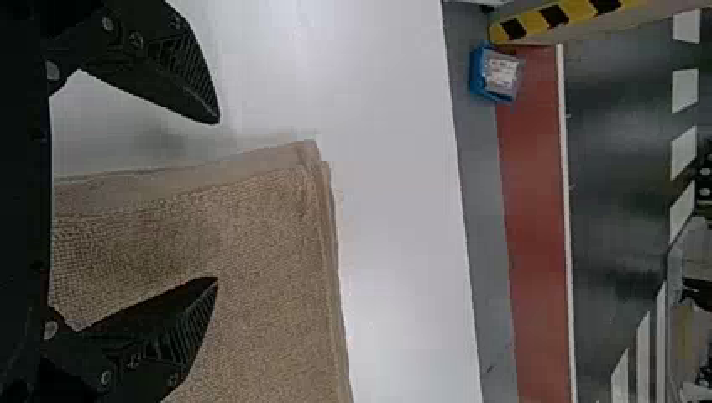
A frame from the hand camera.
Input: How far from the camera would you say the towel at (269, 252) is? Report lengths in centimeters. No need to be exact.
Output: 23 centimeters
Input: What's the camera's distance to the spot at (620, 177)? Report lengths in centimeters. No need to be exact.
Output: 340 centimeters
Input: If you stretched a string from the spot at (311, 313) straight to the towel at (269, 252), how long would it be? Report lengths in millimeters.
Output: 55 millimeters
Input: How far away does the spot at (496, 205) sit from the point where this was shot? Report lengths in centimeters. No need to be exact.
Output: 198 centimeters
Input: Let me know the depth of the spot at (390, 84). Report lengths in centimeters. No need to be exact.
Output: 29 centimeters
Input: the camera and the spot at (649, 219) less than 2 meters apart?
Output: no
